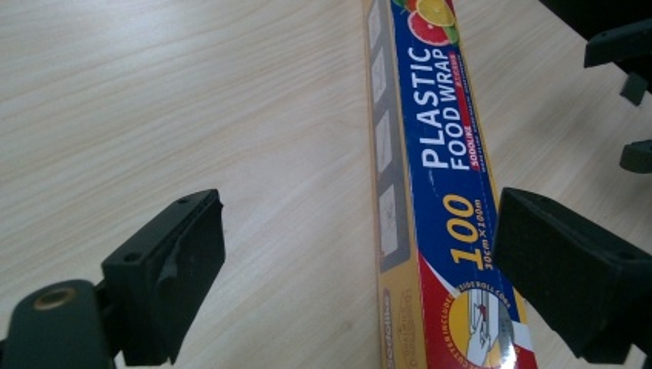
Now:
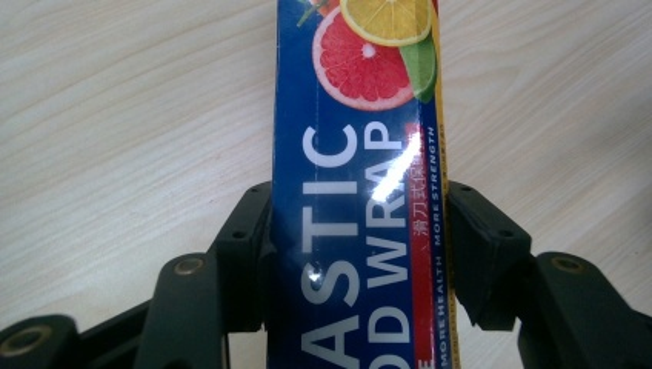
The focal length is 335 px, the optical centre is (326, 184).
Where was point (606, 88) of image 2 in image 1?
[525, 85]
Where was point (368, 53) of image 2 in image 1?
moved
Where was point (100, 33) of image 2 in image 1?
[48, 53]
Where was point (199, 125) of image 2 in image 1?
[151, 129]
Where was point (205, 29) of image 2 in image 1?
[157, 50]
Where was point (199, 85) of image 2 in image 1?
[151, 94]
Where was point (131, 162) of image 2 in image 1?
[72, 167]
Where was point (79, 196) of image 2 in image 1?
[1, 207]
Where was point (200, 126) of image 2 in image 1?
[153, 130]
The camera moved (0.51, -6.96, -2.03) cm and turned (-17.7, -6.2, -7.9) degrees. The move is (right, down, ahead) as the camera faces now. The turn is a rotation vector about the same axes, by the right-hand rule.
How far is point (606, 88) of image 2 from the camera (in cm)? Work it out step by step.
In image 1: (525, 85)
Lens distortion: small
Without the rotation = (525, 85) rotated by (17.7, 6.2, 7.9) degrees = (637, -17)
Disparity in y = -17 - 88 = -105 px
Pixels from centre = -17 - 184 = -201 px
Depth = (focal length · move down - pixels from centre · move ahead) / disparity = (335 · (-6.96) - (-201) · (-2.03)) / (-105) = (-2331.6 - 408.03) / (-105) = -2739.63 / (-105) = 26.1 cm
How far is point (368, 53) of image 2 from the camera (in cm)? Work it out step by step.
In image 1: it moved, so can't triangulate
Depth by eye ≈ 8.5 cm
